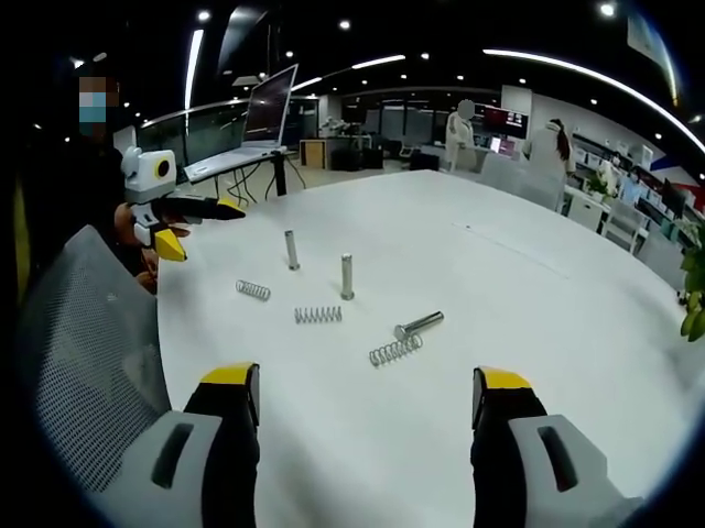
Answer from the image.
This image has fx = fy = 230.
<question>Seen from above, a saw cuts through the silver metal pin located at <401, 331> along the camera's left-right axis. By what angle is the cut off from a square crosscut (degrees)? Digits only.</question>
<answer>68</answer>
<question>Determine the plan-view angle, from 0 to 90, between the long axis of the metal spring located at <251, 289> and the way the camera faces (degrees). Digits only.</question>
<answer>71</answer>
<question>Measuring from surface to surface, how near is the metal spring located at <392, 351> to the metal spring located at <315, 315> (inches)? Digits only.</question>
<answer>2.2</answer>
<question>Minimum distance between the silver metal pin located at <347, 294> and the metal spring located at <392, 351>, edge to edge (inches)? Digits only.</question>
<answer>3.1</answer>
